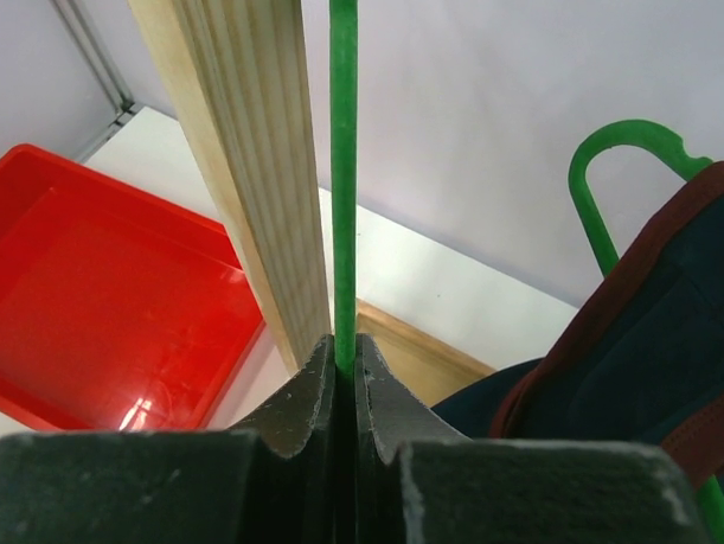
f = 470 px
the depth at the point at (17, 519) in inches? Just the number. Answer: 1.2
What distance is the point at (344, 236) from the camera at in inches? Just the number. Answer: 4.3
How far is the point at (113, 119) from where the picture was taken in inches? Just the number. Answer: 31.7
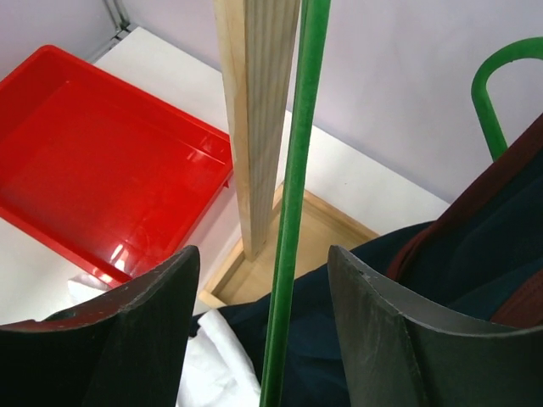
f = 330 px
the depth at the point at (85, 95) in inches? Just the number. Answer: 25.7
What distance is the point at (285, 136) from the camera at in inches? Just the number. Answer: 25.5
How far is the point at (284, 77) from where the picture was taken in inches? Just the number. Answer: 7.9
